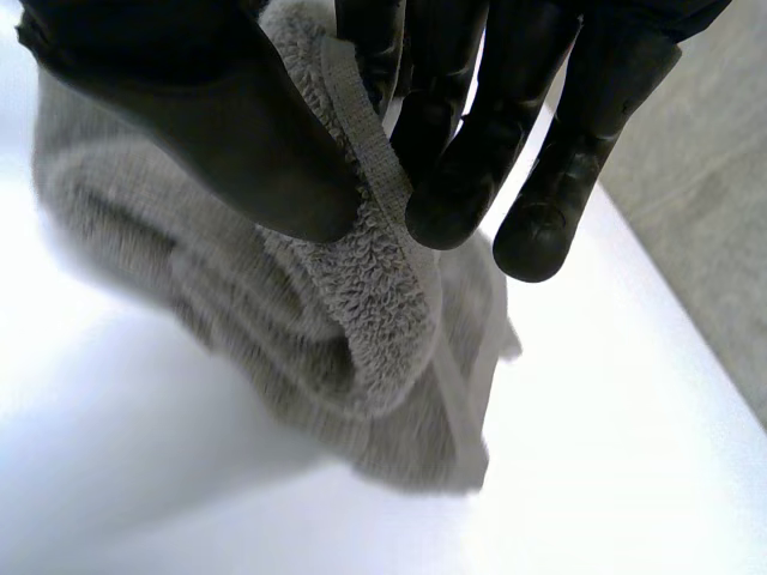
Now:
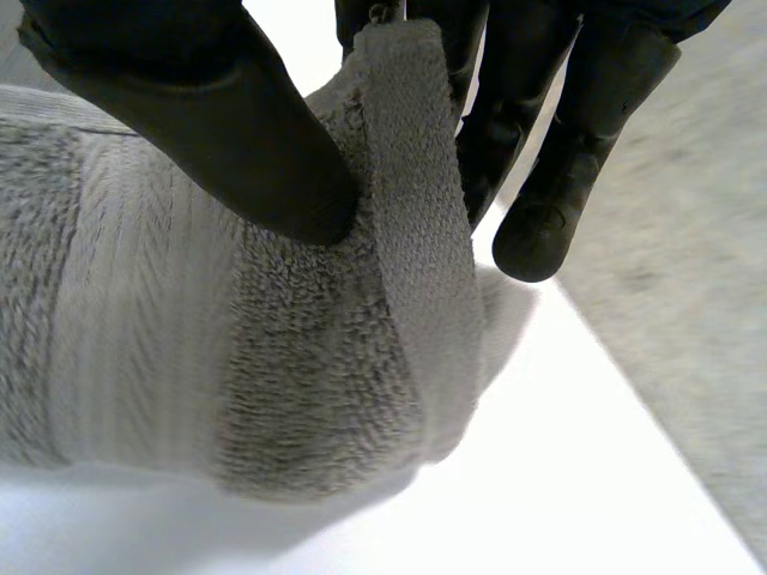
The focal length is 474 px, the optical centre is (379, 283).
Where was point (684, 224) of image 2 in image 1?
out of view
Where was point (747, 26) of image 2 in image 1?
out of view
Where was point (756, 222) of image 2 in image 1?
out of view
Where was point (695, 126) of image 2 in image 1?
out of view
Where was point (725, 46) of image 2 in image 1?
out of view
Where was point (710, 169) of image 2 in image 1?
out of view
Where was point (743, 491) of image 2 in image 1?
out of view
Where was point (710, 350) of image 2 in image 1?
out of view
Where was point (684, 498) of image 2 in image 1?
out of view
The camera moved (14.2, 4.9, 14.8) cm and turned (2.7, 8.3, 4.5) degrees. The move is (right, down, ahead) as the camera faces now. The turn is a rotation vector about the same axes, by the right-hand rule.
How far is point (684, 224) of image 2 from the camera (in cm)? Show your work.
Match in image 1: out of view, so can't triangulate
Depth ≈ 44.1 cm
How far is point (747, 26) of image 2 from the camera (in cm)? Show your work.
Match in image 1: out of view, so can't triangulate
Depth ≈ 40.3 cm
